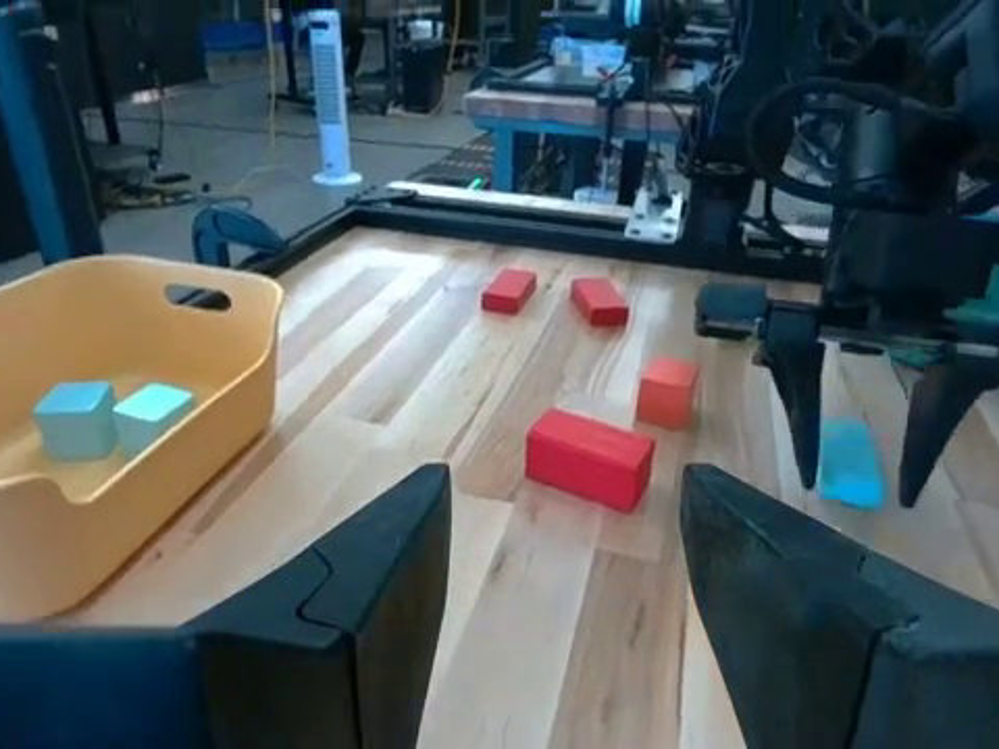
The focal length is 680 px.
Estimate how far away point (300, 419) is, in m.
0.402
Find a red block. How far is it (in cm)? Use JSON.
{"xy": [587, 458], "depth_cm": 33.4}
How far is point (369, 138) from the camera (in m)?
4.865
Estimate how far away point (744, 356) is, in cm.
48.6
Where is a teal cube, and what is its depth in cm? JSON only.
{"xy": [148, 412], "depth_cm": 34.1}
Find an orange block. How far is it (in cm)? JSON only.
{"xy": [667, 392], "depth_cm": 39.6}
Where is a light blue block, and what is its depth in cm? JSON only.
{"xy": [75, 423], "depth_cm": 34.2}
